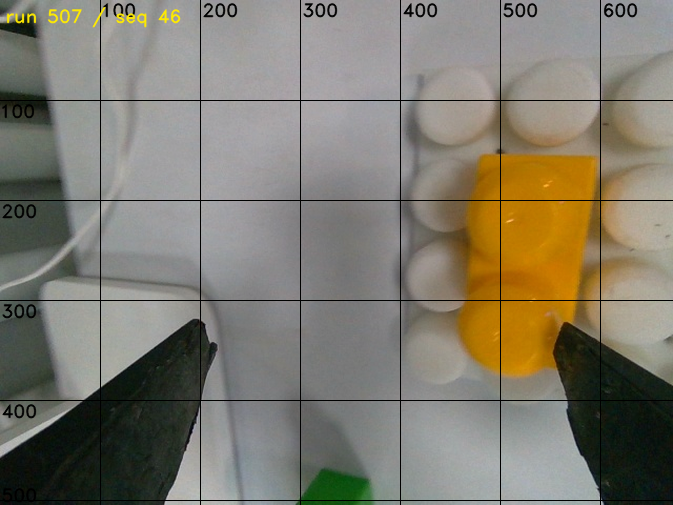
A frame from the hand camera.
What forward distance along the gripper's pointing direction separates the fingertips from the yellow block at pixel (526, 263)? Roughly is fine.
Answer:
21 mm.
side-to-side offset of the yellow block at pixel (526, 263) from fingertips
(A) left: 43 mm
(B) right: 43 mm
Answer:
(B) right: 43 mm
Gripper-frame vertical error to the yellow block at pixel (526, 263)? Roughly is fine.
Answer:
Up: 7 mm.
